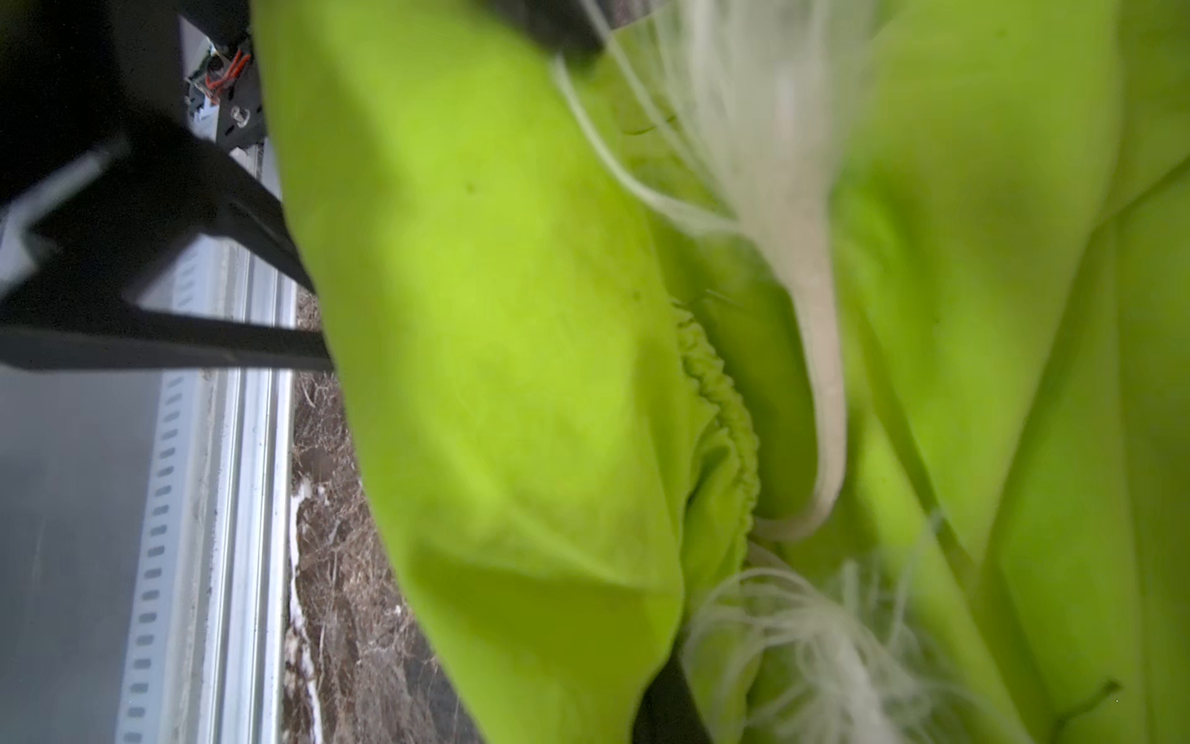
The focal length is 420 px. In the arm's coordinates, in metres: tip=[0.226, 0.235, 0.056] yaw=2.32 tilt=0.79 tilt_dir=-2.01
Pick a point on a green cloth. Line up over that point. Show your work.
Green cloth: at (989, 230)
Going straight down, the gripper lands at: (648, 570)
Offset right in the image ≈ 0.093 m
Offset up in the image ≈ 0.079 m
Image right, in the arm's axes = (cos(yaw), sin(yaw)) = (cos(2.32), sin(2.32)) = (-0.681, 0.732)
Image up, in the arm's axes = (-sin(yaw), cos(yaw)) = (-0.732, -0.681)
Move = offset right * image right + offset up * image up = 0.093 * (-0.681, 0.732) + 0.079 * (-0.732, -0.681) = (-0.121, 0.014) m
Target = tip + move = (0.226, 0.235) + (-0.121, 0.014) = (0.105, 0.249) m
Length of the move = sqrt((-0.121)^2 + 0.014^2) = 0.122 m
Lined up to begin with (within 0.02 m)? 0.122 >= 0.02, so no
